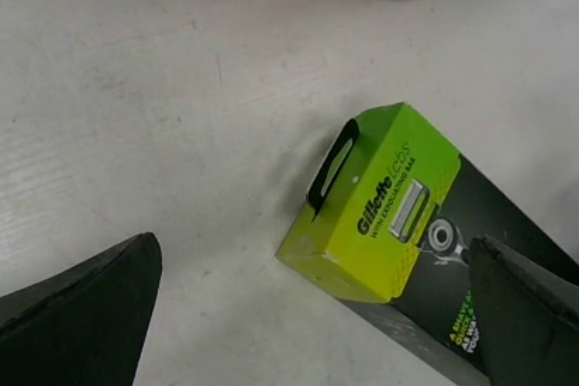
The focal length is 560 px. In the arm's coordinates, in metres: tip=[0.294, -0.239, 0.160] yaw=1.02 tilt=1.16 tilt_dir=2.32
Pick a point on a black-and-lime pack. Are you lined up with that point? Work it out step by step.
Black-and-lime pack: at (396, 207)
Spot straight below the gripper: (171, 264)
Offset right in the image: about 0.097 m
Offset up in the image: about 0.031 m
Image right, in the arm's axes = (cos(yaw), sin(yaw)) = (cos(1.02), sin(1.02)) = (0.523, 0.852)
Image up, in the arm's axes = (-sin(yaw), cos(yaw)) = (-0.852, 0.523)
Move = offset right * image right + offset up * image up = 0.097 * (0.523, 0.852) + 0.031 * (-0.852, 0.523) = (0.024, 0.099) m
New position = tip + move = (0.294, -0.239) + (0.024, 0.099) = (0.318, -0.140) m
Distance to move = sqrt(0.024^2 + 0.099^2) = 0.102 m
Lined up (within 0.02 m)? 0.102 >= 0.02, so no
